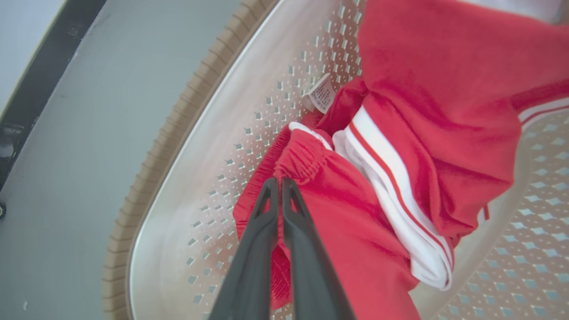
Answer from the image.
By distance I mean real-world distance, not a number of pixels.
Q1. distance between the spot at (81, 294) and the spot at (199, 145)? Roughly is fine.
A1. 408mm

Q2. Between the spot at (96, 112) and the spot at (199, 145), which is nearer the lens?
A2. The spot at (199, 145)

Q3. how far away is the spot at (60, 221) from the camera in this shot
Roughly is fine.
A3. 361mm

Q4. What's the camera's distance to the spot at (171, 82)? Roughly is fine.
A4. 321mm

Q5. Say the depth of the spot at (506, 258). Roughly is fine.
A5. 147mm

